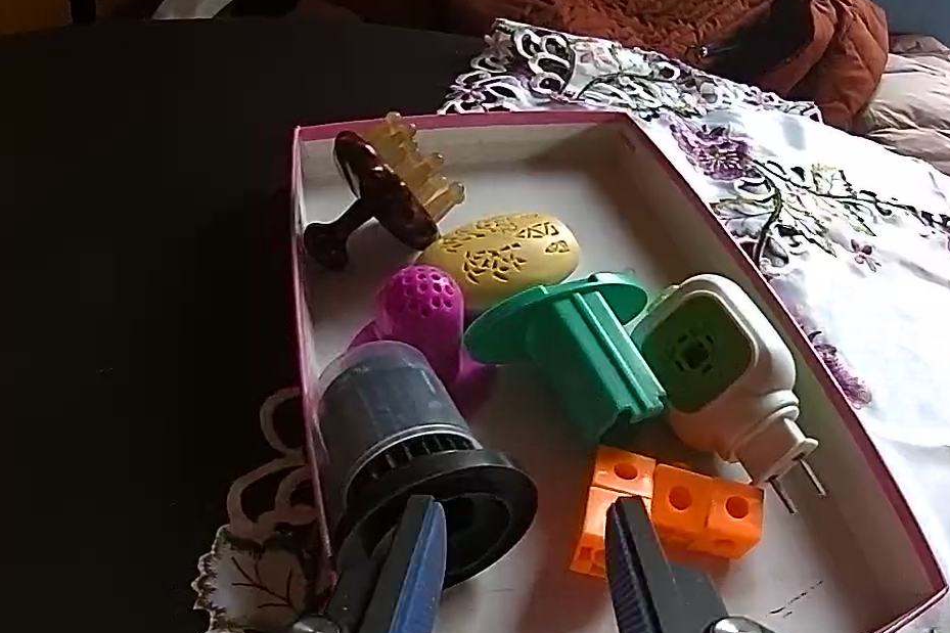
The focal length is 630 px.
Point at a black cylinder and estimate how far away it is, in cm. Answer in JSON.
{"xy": [415, 439], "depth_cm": 16.5}
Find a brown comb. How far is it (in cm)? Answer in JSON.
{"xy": [386, 184], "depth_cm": 23.7}
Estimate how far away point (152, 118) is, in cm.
34.5
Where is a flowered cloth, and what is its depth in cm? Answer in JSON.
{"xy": [947, 369], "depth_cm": 30.2}
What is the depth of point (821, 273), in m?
0.328
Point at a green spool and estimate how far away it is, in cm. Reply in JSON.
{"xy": [579, 358], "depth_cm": 21.3}
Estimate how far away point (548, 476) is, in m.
0.217
